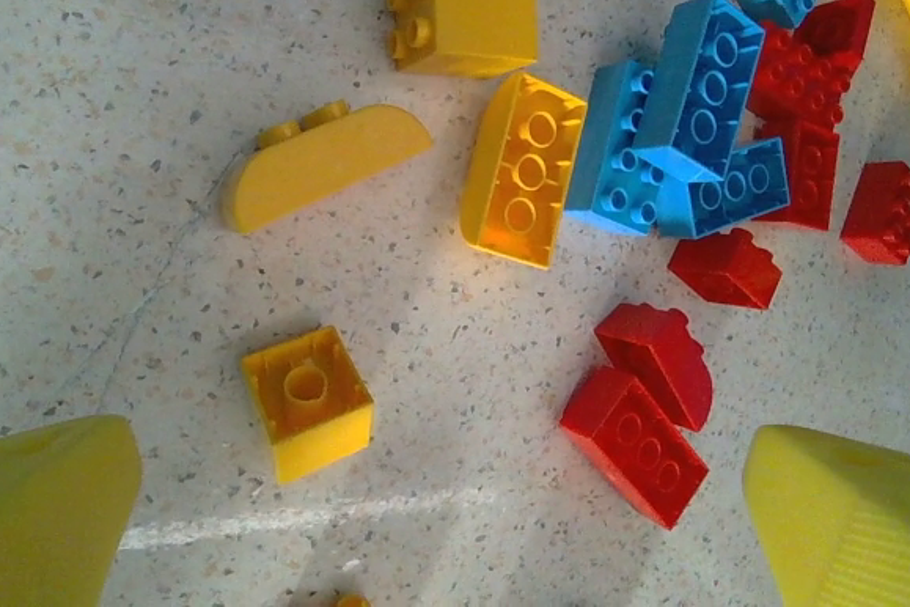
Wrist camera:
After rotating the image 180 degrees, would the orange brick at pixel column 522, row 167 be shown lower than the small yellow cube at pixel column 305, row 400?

Yes

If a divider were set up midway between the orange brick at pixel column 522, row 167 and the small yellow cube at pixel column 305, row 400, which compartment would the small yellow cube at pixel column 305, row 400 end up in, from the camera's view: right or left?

Left

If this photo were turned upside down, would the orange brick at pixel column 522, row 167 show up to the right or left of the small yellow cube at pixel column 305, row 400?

Left

